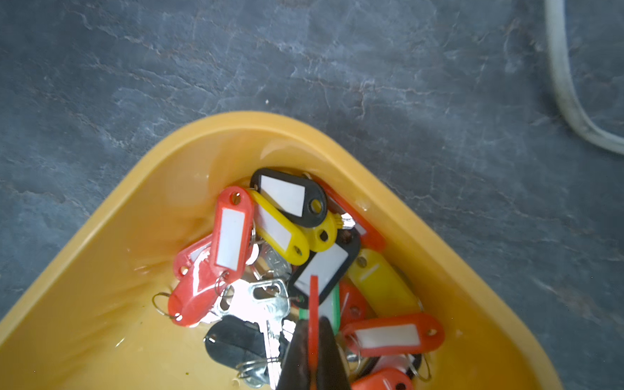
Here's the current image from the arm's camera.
Operator: Estimate the distance between the camera and the keys near [284, 268]. Use mm. Tell me briefly.
Robot: 134 mm.
Operator: So how much further back is pixel [192, 345] than the red key tag near [313, 301], then, in mm? Tell me briefly.
Robot: 54 mm farther.
Operator: Depth of the storage box near [236, 120] from the viewer, in mm? Tell me briefly.
Robot: Roughly 77 mm from the viewpoint.
Operator: How far back from the lens is pixel [45, 179], in mm? Tell me briefly.
Robot: About 155 mm from the camera.
